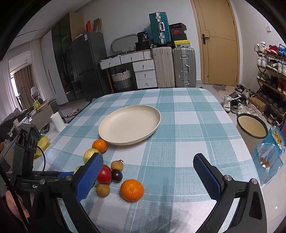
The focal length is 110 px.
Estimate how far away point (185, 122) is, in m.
0.341
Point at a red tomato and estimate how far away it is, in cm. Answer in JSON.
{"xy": [104, 176], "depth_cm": 18.3}
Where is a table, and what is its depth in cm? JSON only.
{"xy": [187, 125], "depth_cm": 32.9}
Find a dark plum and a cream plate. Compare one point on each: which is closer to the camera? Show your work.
Dark plum: at (117, 175), depth ≈ 20.0 cm
Cream plate: at (114, 132), depth ≈ 34.7 cm
Compare the depths: 20.0 < 34.7
Closer: dark plum
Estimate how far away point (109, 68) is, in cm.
223.1
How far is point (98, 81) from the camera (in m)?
2.177
